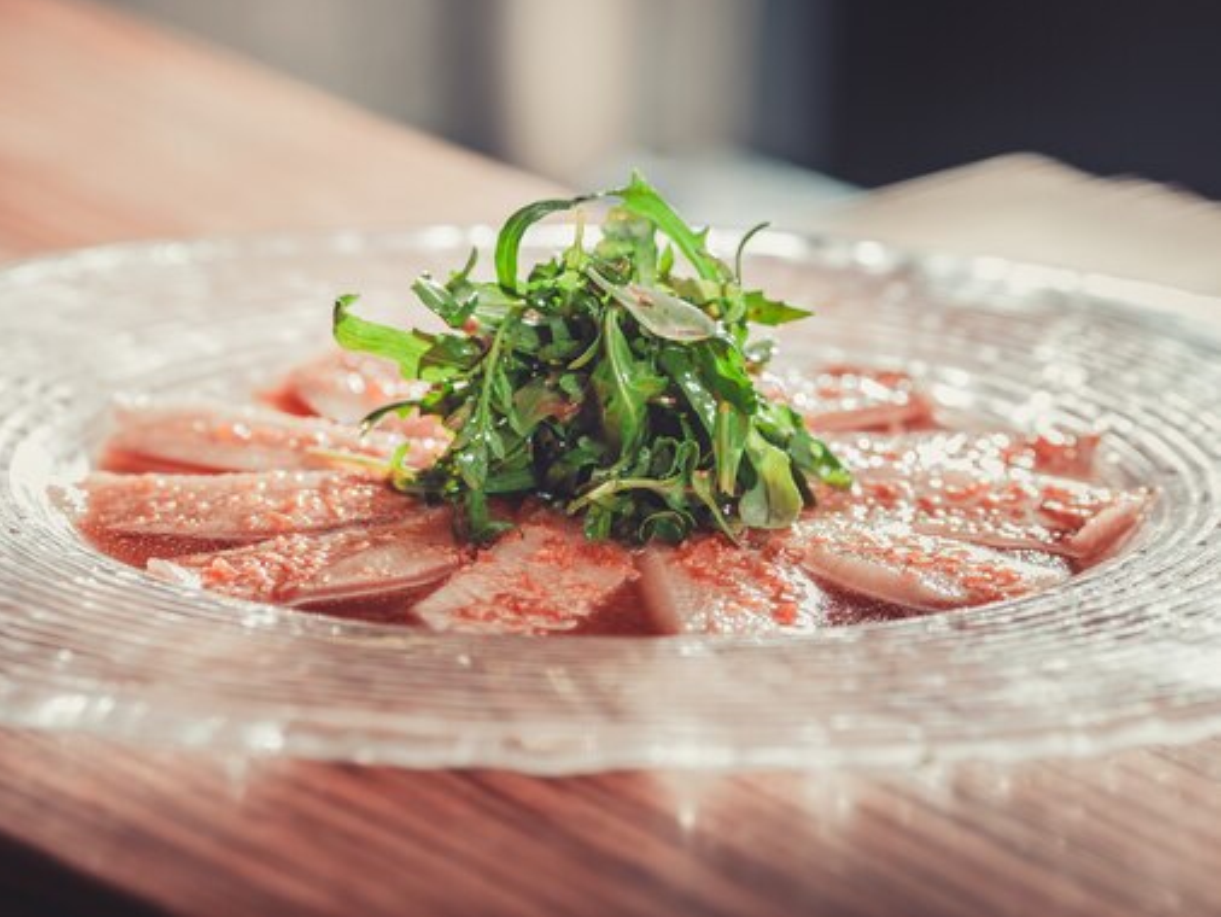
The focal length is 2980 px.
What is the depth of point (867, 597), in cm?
43.7
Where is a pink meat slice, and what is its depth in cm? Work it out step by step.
Position in the image: (242, 440)
Opposite edges: (109, 437), (435, 447)
Apparent size = sqrt((435 - 109)^2 + (447 - 437)^2) = 326 px
True size: about 5.5 cm
Depth = focal length * true size / apparent size = 2980 * 5.5 / 326 = 50.3 cm
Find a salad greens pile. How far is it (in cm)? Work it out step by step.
Position in the image: (606, 382)
Opposite edges: (336, 319), (848, 474)
Apparent size = sqrt((848 - 336)^2 + (474 - 319)^2) = 535 px
True size: about 8.2 cm
Depth = focal length * true size / apparent size = 2980 * 8.2 / 535 = 45.7 cm
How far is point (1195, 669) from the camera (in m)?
0.391
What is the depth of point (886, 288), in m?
0.582
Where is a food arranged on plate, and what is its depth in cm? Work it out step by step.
Position in the image: (594, 466)
Opposite edges: (102, 452), (1144, 495)
Apparent size = sqrt((1144 - 102)^2 + (495 - 452)^2) = 1043 px
True size: about 16.1 cm
Depth = focal length * true size / apparent size = 2980 * 16.1 / 1043 = 46.0 cm
